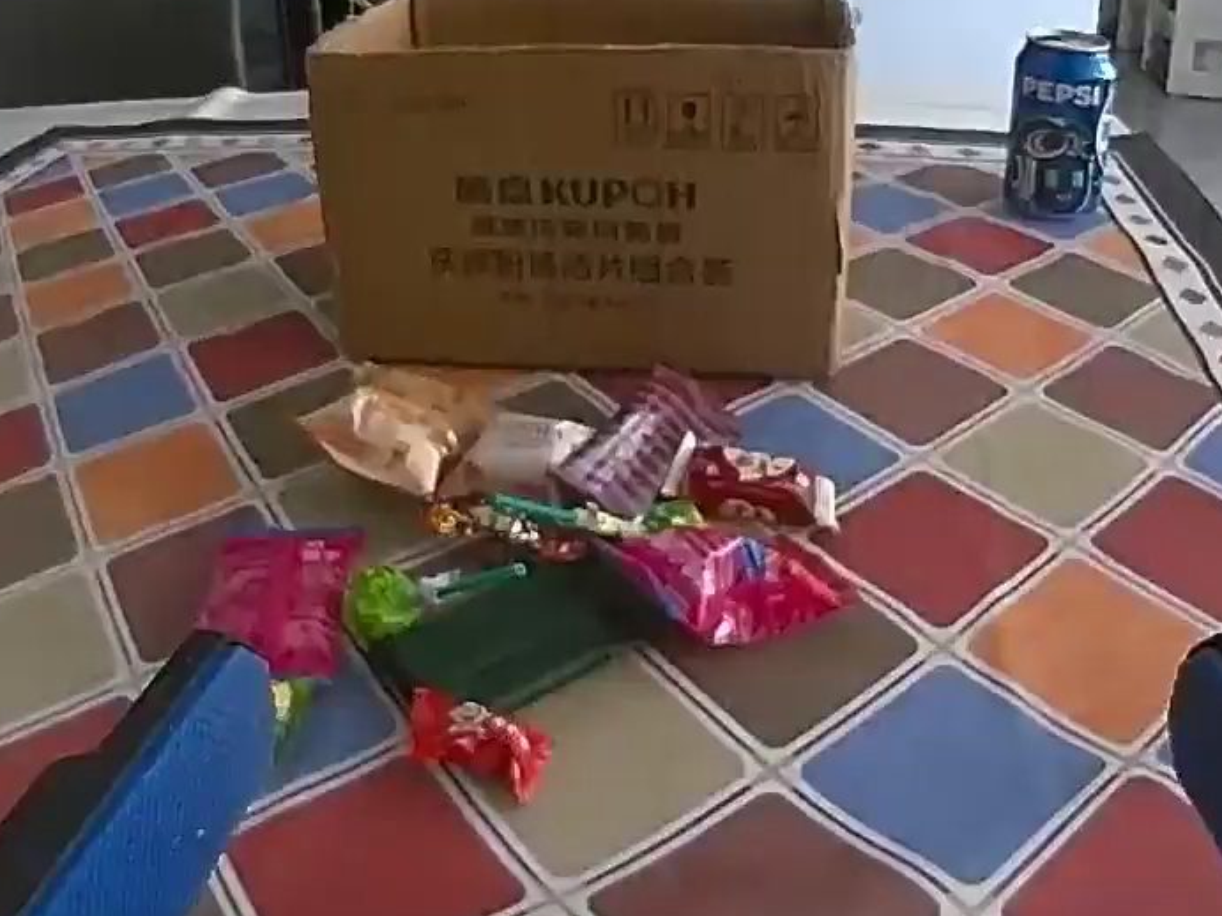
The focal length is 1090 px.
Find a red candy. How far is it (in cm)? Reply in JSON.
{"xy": [457, 734], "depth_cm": 27.9}
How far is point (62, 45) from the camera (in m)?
1.031
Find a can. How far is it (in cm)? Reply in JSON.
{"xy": [1065, 71], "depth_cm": 61.0}
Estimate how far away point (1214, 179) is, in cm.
283.2
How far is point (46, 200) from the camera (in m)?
0.713
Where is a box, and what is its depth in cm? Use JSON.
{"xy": [554, 175], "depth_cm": 44.2}
